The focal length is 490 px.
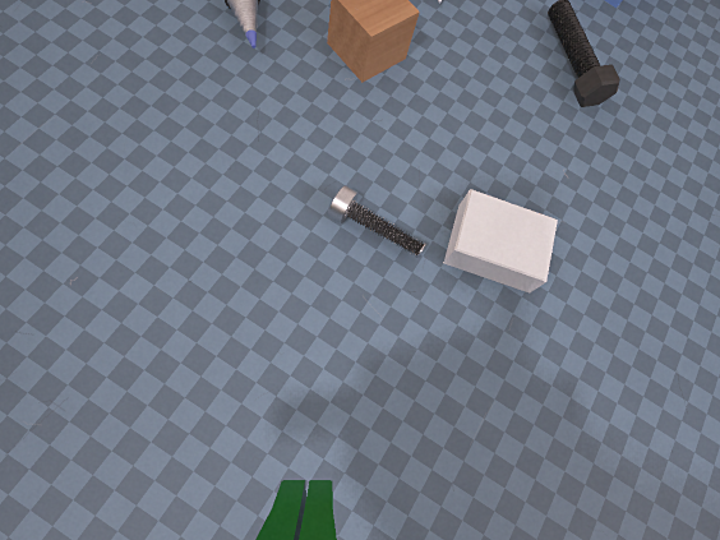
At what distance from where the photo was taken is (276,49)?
9.56 inches

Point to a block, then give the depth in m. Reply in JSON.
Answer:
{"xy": [502, 241], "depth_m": 0.204}

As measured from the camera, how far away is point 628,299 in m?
0.221

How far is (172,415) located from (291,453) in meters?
0.046

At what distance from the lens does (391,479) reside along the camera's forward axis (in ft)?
0.594

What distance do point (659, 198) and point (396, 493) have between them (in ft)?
0.629

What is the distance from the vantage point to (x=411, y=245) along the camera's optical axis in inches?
8.09

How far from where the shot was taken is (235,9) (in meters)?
0.233

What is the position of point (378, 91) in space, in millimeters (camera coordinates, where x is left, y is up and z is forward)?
(-9, 88, 243)

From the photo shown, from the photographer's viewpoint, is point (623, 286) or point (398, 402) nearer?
point (398, 402)

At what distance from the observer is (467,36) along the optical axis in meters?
0.263

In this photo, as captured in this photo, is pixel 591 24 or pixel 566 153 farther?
pixel 591 24

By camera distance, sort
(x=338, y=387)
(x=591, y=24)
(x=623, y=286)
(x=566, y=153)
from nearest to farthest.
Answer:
(x=338, y=387) → (x=623, y=286) → (x=566, y=153) → (x=591, y=24)

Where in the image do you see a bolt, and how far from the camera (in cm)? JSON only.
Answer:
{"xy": [367, 218], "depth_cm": 20.6}

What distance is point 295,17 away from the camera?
251 mm

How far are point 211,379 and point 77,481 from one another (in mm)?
54

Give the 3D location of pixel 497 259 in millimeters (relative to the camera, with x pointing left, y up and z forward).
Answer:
(-56, 4, 200)

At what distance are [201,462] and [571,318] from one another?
0.162m

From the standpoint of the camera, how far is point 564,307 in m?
0.216
